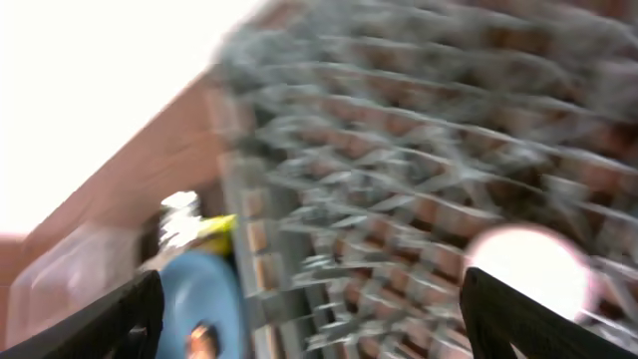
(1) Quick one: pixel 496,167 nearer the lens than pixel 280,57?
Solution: Yep.
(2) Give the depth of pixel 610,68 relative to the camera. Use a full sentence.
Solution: From where the picture was taken, pixel 610,68 is about 244 millimeters away.
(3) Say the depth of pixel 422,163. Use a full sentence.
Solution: In this image, the depth of pixel 422,163 is roughly 325 millimeters.
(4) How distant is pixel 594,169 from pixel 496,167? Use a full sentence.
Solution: Pixel 496,167 and pixel 594,169 sit about 66 millimeters from each other.
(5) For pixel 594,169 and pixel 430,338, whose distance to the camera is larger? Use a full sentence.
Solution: Comparing pixel 594,169 with pixel 430,338, the object at greater depth is pixel 430,338.
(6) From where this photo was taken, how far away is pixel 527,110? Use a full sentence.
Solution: The depth of pixel 527,110 is 275 millimeters.
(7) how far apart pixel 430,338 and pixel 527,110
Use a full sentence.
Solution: Pixel 527,110 lies at a distance from pixel 430,338 of about 219 millimeters.
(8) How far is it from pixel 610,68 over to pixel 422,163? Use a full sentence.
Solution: Pixel 422,163 lies at a distance from pixel 610,68 of about 158 millimeters.
